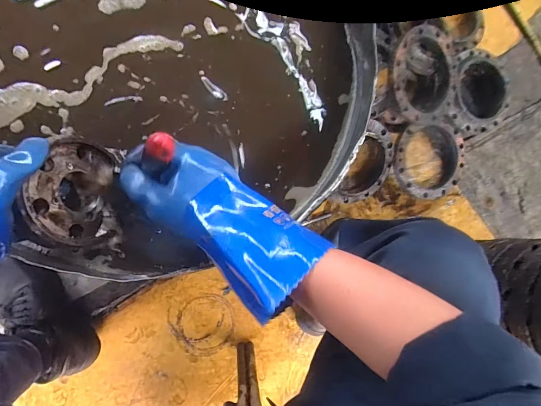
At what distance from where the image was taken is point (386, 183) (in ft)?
2.840

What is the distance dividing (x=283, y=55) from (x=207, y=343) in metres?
0.590

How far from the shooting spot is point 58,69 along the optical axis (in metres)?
0.442

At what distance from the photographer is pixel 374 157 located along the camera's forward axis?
33.28 inches

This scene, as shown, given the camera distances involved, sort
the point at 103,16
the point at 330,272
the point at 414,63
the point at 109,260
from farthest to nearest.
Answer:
the point at 414,63, the point at 103,16, the point at 109,260, the point at 330,272

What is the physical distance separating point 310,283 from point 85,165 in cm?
30.5

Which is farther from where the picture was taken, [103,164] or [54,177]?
[103,164]

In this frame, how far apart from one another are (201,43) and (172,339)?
0.580 meters

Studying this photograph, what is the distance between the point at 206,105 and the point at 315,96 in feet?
0.505

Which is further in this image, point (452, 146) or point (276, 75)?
point (452, 146)

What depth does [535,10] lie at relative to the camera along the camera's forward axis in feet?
3.289

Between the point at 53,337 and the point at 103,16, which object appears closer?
the point at 103,16

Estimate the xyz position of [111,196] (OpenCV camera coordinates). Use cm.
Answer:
(-19.7, -0.8, 43.2)

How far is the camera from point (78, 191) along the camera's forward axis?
436mm

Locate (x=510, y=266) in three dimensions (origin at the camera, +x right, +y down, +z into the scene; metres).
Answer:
(0.358, 0.095, 0.492)

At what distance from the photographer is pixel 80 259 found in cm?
41.8

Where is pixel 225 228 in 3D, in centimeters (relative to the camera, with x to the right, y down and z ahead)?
(-3.8, 2.2, 29.4)

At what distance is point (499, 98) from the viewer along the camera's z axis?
85.9 cm

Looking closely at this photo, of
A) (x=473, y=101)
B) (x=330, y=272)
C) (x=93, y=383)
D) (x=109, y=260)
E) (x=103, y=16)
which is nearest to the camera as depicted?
(x=330, y=272)

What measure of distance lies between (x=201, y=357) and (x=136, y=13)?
643 mm

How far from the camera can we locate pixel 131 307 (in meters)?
0.726

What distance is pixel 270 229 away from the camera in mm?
297

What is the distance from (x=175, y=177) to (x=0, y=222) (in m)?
0.151
